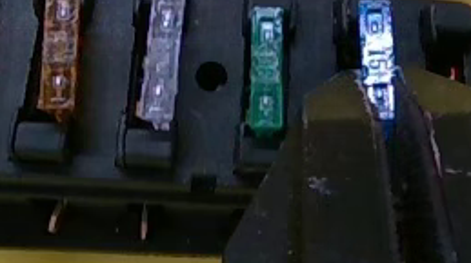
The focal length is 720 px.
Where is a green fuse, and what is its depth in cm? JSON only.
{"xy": [266, 68], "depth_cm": 11.1}
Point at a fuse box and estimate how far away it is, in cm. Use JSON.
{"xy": [108, 109], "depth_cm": 10.7}
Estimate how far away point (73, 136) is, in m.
0.10
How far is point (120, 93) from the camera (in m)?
0.11
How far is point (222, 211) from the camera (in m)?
0.11
